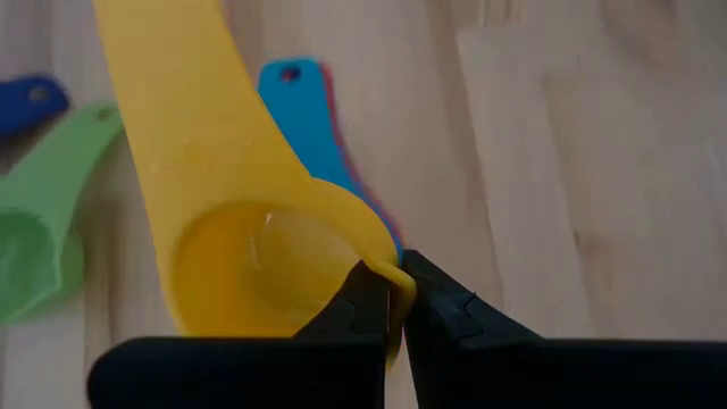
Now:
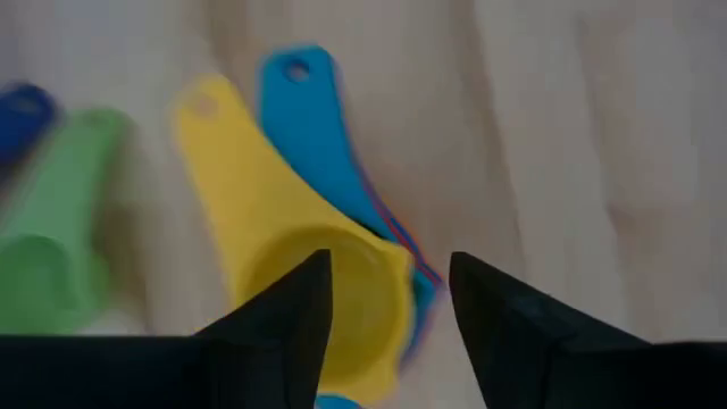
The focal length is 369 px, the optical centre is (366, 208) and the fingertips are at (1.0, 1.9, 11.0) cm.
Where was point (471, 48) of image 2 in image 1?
[458, 88]
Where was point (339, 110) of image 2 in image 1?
[331, 113]
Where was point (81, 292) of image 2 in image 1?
[54, 270]
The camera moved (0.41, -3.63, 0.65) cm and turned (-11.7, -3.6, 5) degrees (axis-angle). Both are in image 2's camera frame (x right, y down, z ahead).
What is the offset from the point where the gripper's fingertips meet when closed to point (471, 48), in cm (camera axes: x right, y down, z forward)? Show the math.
Same point in image 1: (458, 88)
Lens distortion: small
Corrected for the turn = (458, 88) rotated by (11.7, 3.6, -5) degrees = (478, -16)
Disparity in y = -16 - 48 = -64 px
Pixels from centre = -16 - 208 = -224 px
Depth = (focal length × move down - pixels from centre × move ahead) / disparity = (369 × (-3.63) - (-224) × 0.65) / (-64) = (-1339.47 - (-145.6)) / (-64) = -1193.87 / (-64) = 18.7 cm
Right of the camera = (x - centre x) × depth / focal length = (471 - 366) × 18.7 / 369 = 5.3 cm
Down from the camera = (y - centre y) × depth / focal length = (48 - 208) × 18.7 / 369 = -8.1 cm
Offset = (right, down, depth) - fingertips = (5.3, -8.1, 18.7) - (1.0, 1.9, 11.0) = (4.3, -10.0, 7.7) cm
Would the fingertips close on that exact spot? no
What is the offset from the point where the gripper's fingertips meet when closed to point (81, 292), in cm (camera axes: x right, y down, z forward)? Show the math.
Same point in image 1: (54, 270)
Lens distortion: small
Corrected for the turn = (54, 270) rotated by (11.7, 3.6, -5) degrees = (100, 217)
Disparity in y = 217 - 292 = -75 px
Pixels from centre = 217 - 208 = 9 px
Depth = (focal length × move down - pixels from centre × move ahead) / disparity = (369 × (-3.63) - 9 × 0.65) / (-75) = (-1339.47 - 5.85) / (-75) = -1345.32 / (-75) = 17.9 cm
Right of the camera ≈ -14.0 cm
Down from the camera ≈ 4.2 cm
Offset = (right, down, depth) - fingertips = (-14.0, 4.2, 17.9) - (1.0, 1.9, 11.0) = (-15.0, 2.3, 6.9) cm
Would the fingertips close on that exact spot? no
